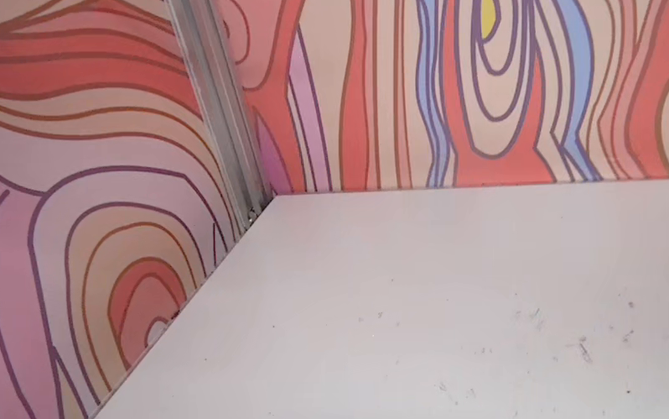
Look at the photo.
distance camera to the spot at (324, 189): 0.62 m.
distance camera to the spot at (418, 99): 0.55 m.
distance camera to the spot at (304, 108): 0.60 m.
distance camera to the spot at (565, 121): 0.52 m.
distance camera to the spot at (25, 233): 0.40 m.
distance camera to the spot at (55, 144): 0.43 m.
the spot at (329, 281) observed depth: 0.44 m.
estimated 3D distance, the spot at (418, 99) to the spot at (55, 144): 0.31 m.
